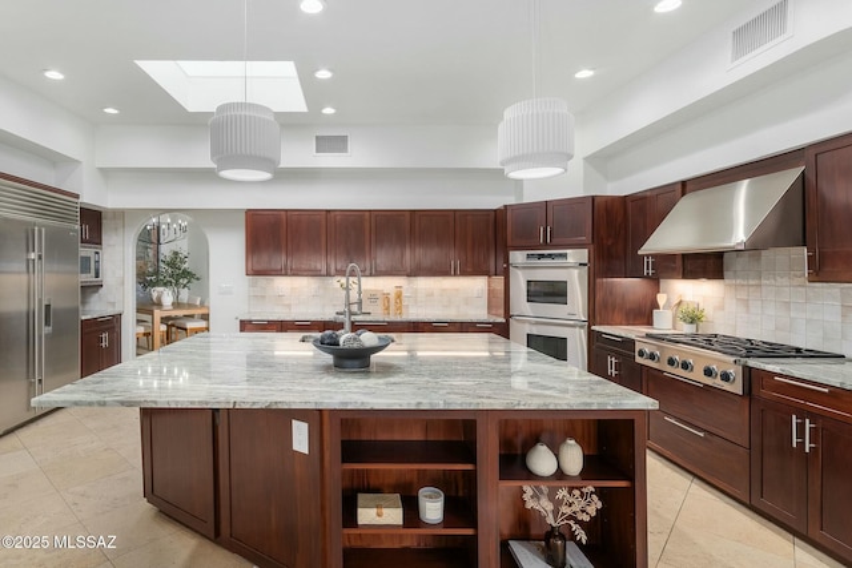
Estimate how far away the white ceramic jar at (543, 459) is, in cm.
177.5
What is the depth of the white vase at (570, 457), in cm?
176.9
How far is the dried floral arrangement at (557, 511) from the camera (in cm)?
183.9
